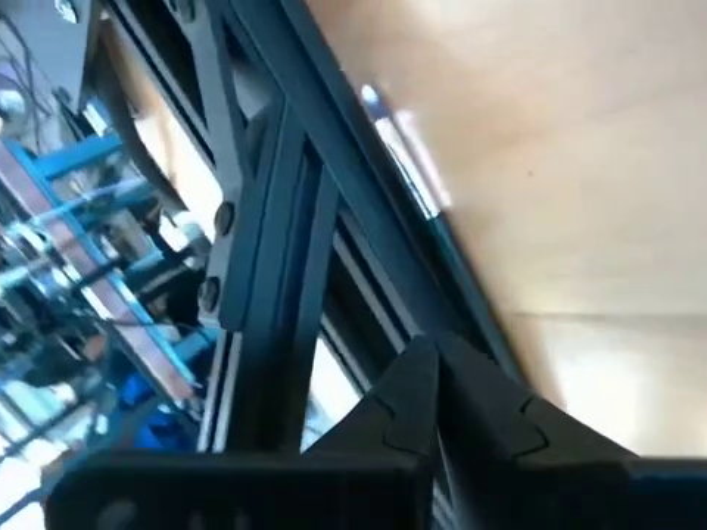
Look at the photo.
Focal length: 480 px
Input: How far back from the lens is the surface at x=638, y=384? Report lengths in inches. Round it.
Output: 4 inches
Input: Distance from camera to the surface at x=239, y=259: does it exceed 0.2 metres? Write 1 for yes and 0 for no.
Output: 0
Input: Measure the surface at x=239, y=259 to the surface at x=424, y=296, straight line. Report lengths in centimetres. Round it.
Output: 5 centimetres
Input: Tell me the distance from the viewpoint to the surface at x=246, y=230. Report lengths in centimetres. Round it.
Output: 11 centimetres
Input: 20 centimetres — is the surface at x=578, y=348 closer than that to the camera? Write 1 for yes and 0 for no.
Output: 1
